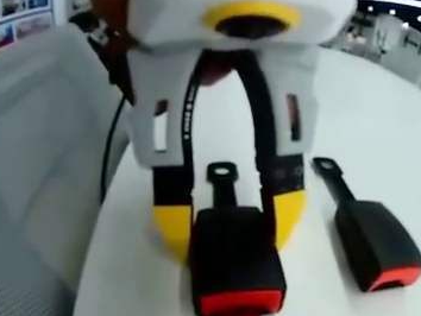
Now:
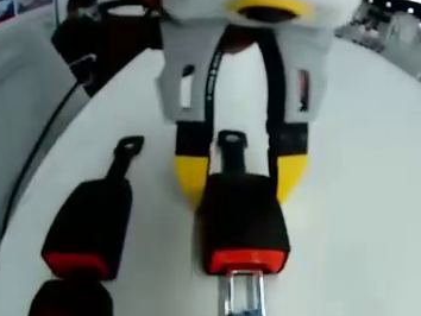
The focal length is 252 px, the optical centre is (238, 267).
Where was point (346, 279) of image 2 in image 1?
out of view
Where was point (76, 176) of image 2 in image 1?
hidden
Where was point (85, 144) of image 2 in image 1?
hidden
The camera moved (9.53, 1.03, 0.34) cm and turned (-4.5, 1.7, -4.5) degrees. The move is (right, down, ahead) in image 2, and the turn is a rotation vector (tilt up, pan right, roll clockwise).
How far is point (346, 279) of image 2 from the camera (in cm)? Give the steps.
In image 1: out of view, so can't triangulate
Estimated depth ~ 17.1 cm
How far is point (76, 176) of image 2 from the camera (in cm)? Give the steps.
In image 1: hidden, so can't triangulate
Estimated depth ~ 19.0 cm
